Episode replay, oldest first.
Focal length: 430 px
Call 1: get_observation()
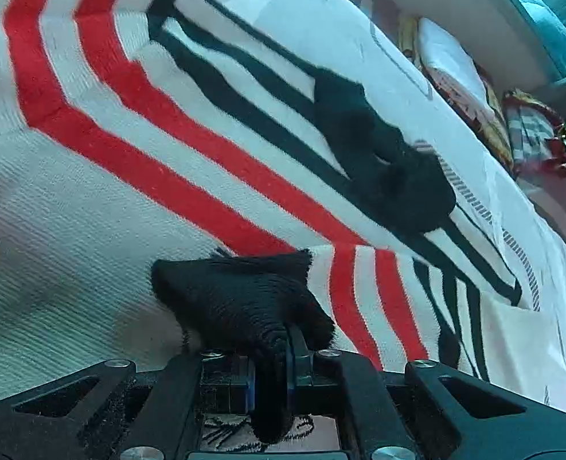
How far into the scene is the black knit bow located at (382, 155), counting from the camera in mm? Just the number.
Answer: 286
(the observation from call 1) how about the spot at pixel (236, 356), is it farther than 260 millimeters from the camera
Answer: No
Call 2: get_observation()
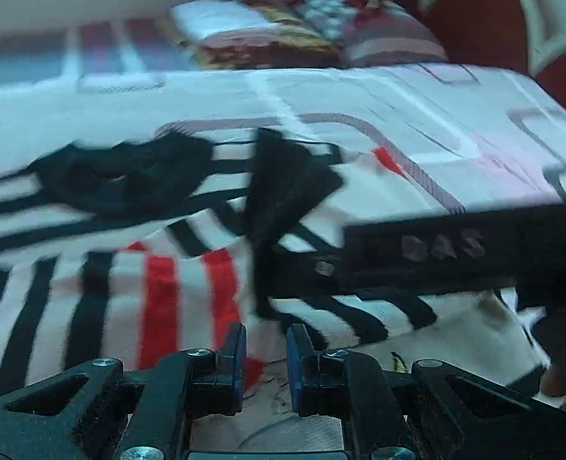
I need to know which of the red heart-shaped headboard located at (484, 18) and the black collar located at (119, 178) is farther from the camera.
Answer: red heart-shaped headboard
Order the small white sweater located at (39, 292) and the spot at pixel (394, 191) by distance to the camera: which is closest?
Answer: small white sweater located at (39, 292)
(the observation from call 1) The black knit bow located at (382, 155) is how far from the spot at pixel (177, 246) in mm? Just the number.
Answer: 182
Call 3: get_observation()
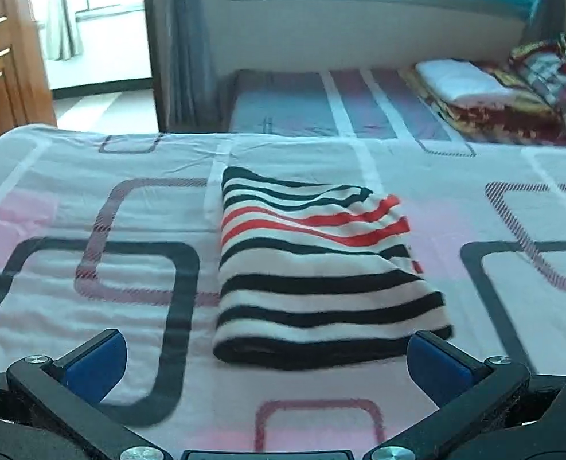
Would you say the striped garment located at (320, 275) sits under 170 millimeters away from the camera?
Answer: No
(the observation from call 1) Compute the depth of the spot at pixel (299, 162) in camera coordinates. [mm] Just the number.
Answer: 223
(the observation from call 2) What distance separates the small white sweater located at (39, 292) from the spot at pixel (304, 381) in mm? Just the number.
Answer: 204
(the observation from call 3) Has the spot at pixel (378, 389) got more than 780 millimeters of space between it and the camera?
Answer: No
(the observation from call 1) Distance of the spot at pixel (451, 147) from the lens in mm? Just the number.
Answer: 422
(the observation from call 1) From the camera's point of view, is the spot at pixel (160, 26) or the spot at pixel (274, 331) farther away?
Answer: spot at pixel (160, 26)
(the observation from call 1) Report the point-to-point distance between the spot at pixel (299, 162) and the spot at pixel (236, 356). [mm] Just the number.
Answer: 134
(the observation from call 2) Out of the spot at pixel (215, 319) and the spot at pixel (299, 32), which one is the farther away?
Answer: spot at pixel (299, 32)
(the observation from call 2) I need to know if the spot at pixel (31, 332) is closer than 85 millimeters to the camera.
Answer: No
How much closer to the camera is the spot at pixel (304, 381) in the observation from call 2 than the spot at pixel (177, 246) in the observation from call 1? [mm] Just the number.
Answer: 50
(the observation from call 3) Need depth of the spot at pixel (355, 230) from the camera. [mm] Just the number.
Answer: 485
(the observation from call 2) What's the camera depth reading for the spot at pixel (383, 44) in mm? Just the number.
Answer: 1453
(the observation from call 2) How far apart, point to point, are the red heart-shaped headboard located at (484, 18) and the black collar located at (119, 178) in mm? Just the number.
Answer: 1813
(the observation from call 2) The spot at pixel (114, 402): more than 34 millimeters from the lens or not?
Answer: Yes
